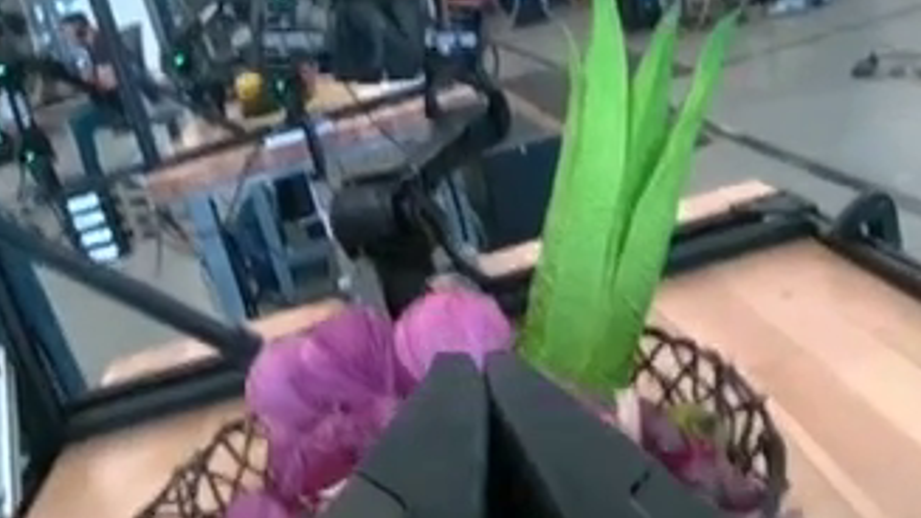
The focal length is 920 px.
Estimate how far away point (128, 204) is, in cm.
218.5
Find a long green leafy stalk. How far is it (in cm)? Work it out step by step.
Pixel: (623, 156)
Opposite edges: (558, 166), (680, 201)
Apparent size = √((680 - 558)² + (201 - 166)²) = 127 px
Actual size ≈ 6.9 cm
Depth = focal length × actual size / apparent size = 920 × 6.9 / 127 = 50.0 cm
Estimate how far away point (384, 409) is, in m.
0.437
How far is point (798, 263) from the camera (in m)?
0.793
